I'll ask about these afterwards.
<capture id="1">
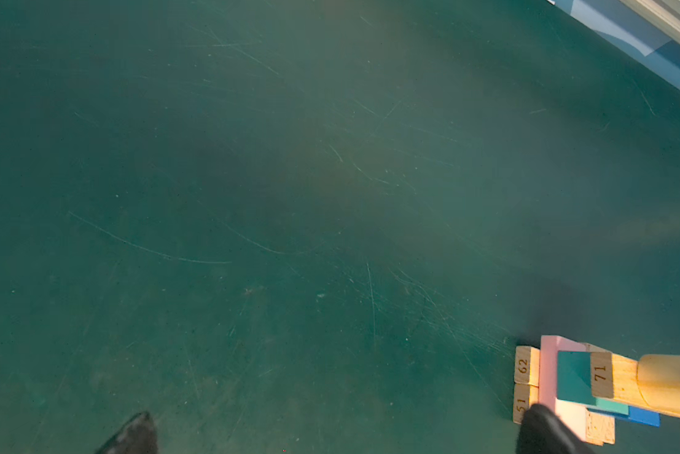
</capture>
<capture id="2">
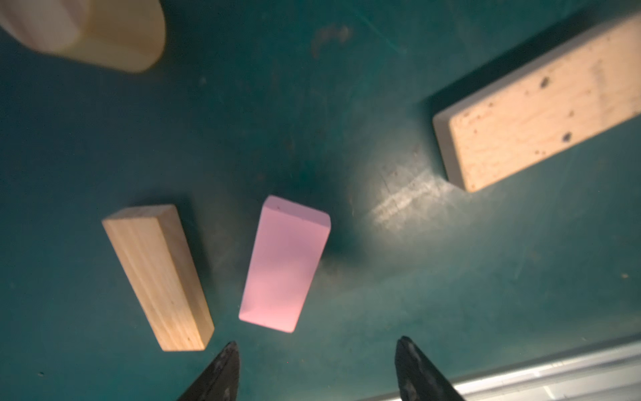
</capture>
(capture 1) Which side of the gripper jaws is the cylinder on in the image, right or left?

Right.

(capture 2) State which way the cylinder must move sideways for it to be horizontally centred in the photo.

Right.

